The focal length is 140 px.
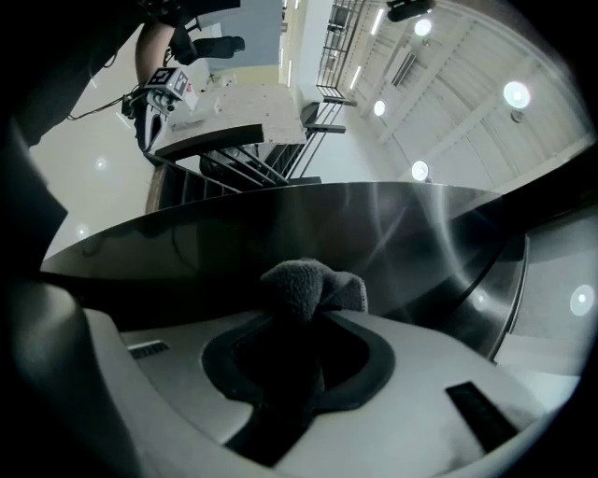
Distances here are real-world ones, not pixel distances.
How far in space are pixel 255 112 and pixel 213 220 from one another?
2.15 meters

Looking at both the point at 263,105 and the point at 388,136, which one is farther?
the point at 388,136

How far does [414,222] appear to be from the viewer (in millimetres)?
159

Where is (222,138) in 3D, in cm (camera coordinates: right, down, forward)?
(-76.1, -93.6, 110.7)

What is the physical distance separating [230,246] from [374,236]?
0.15m

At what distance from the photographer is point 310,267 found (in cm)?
9.9

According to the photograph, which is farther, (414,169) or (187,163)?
(414,169)

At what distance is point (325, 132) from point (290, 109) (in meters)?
1.36

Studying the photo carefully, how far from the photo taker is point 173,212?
0.404ft

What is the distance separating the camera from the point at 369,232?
0.15 metres

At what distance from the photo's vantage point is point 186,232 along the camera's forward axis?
0.407ft

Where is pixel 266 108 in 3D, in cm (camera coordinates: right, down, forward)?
(-46.6, -172.2, 150.8)

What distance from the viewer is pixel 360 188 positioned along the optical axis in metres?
0.15

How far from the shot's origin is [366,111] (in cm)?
382.9

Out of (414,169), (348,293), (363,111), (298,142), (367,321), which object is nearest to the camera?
(367,321)

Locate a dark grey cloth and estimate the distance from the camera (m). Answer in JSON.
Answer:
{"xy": [306, 283], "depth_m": 0.094}

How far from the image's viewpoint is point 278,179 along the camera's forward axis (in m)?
2.20

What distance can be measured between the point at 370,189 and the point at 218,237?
0.18 meters
